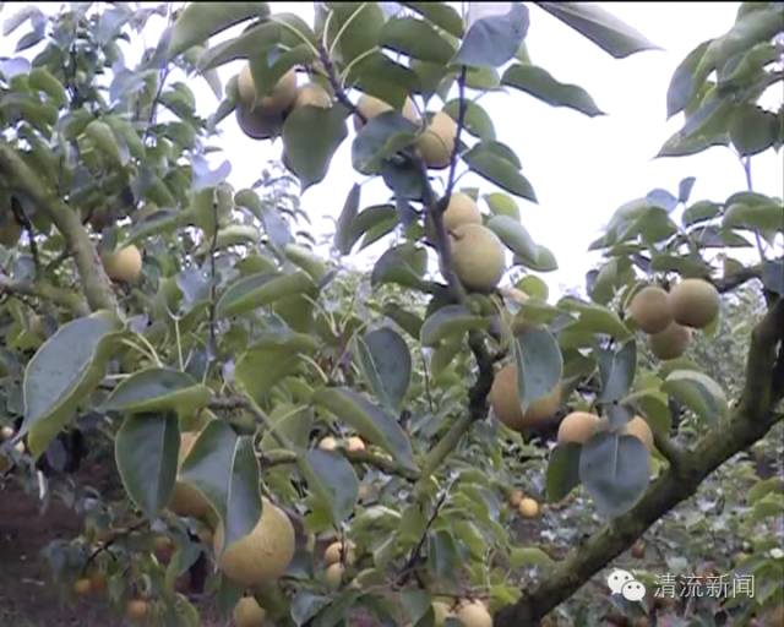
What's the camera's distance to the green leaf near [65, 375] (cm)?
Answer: roughly 137.5 centimetres
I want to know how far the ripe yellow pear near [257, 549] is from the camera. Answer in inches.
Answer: roughly 59.1 inches
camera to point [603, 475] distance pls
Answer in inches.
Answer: roughly 61.2 inches
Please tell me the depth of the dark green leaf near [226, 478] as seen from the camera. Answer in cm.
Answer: roughly 135.2 centimetres
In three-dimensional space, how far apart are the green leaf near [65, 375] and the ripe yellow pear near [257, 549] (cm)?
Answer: roughly 26.2 centimetres
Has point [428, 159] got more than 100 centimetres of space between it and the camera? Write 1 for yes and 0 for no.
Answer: 1
